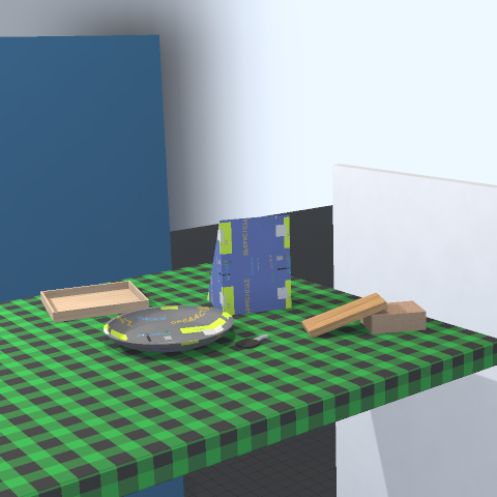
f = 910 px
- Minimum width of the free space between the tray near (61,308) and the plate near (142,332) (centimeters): 5
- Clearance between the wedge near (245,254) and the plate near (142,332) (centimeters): 3
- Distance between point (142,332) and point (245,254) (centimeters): 17
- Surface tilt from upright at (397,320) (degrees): 0
